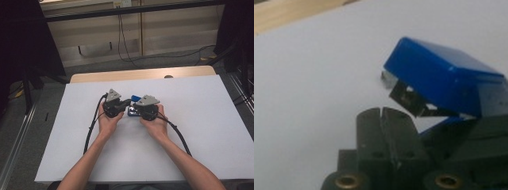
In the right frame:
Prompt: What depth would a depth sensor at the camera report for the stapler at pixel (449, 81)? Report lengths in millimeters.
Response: 89 mm

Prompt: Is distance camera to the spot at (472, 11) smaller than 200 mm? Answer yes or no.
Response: no

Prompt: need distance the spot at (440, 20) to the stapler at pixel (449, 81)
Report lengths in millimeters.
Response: 250 mm

